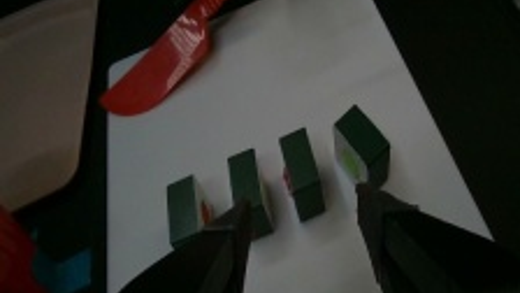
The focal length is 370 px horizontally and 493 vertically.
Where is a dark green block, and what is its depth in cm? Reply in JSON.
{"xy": [302, 177], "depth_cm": 24.7}
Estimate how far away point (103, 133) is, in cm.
34.2
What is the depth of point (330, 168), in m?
0.29
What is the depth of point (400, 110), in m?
0.30
